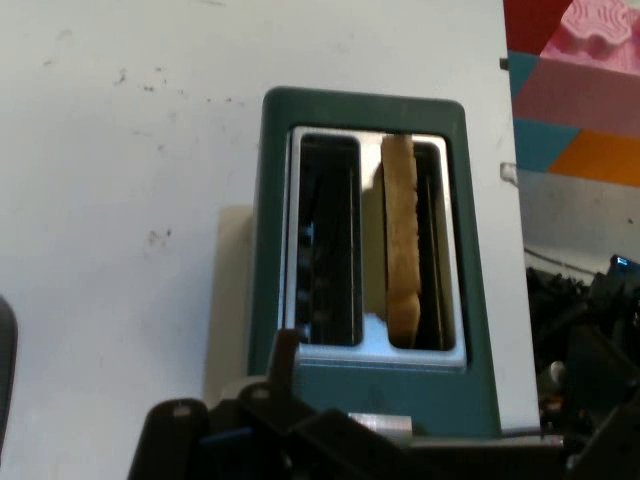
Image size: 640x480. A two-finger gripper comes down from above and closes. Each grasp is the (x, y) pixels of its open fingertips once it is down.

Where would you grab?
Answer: [[354, 226], [423, 226]]

